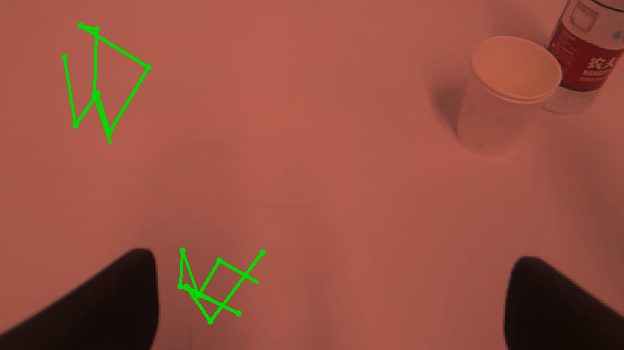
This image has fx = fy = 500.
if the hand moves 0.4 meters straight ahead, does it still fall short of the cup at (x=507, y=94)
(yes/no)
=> No.
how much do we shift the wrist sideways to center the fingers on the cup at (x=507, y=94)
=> 0.130 meters to the right.
